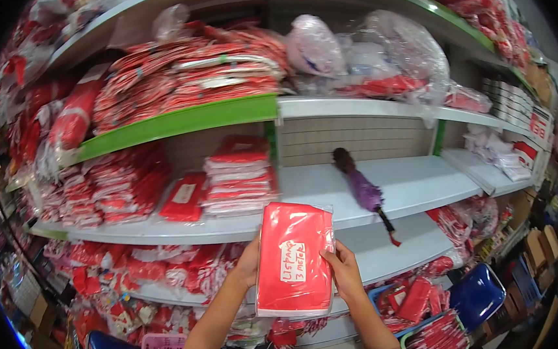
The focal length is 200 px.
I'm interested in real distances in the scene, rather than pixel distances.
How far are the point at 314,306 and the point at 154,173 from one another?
0.634 meters

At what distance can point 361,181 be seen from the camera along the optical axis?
0.583 meters

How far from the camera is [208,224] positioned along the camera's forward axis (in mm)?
518

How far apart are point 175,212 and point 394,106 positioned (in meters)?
0.640

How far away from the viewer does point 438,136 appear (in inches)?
32.11

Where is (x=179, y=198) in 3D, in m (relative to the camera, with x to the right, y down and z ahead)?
(-0.317, 0.074, 0.577)

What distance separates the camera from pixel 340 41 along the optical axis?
0.354 meters

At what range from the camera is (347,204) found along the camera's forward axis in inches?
21.57

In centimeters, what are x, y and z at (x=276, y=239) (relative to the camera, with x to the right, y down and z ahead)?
(-0.4, 12.7, 37.8)

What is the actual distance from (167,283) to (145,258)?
14.3 cm

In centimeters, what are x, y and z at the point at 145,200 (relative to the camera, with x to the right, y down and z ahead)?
(-43.6, 8.3, 54.5)

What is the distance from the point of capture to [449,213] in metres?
0.849

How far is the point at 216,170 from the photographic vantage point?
0.495m

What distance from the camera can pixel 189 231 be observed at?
491 millimetres

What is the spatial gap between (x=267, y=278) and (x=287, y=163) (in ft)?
1.744

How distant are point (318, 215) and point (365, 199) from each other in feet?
0.661

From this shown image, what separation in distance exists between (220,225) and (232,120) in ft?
0.994

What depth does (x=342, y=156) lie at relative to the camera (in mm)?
740
